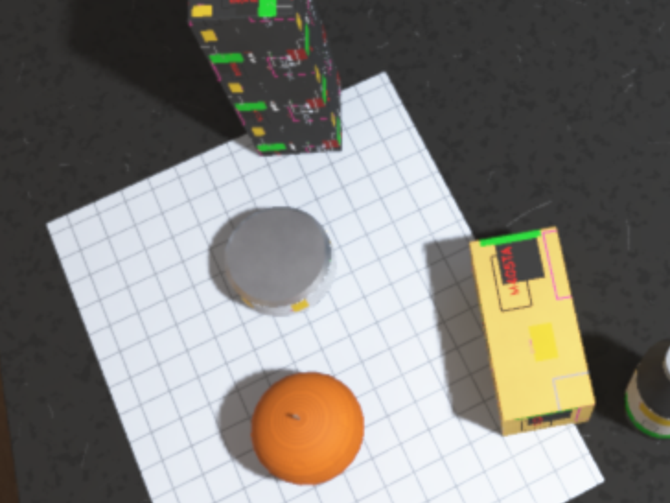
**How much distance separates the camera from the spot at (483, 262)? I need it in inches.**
30.3

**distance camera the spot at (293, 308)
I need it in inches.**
32.7

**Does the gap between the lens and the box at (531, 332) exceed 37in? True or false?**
False

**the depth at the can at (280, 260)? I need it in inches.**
32.7

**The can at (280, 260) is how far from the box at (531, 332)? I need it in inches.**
8.3

